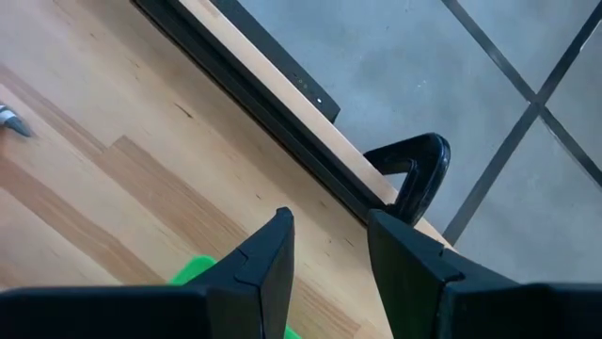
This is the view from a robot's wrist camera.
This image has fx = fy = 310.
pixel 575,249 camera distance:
1501mm
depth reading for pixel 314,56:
1210mm
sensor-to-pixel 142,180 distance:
207mm
